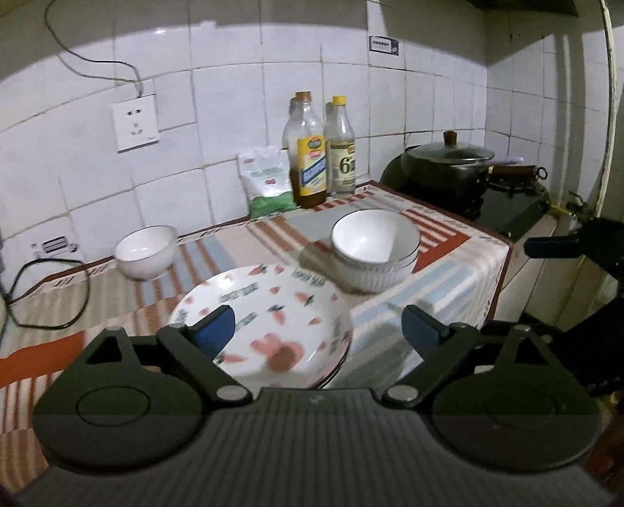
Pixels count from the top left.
Input: Let's figure out how wide the bowl located at (375, 245) is. (Unit: millimetres) Roughly is fine.
Output: 113
Input: Work out whether the bowl located at (375, 245) or the patterned plate located at (293, 333) is the more distant one.
Output: bowl
Input: What's the as-the-crow-flies distance from the patterned plate located at (293, 333) to the bowl located at (375, 245) (millimetres)? Roughly is fine.
Output: 191
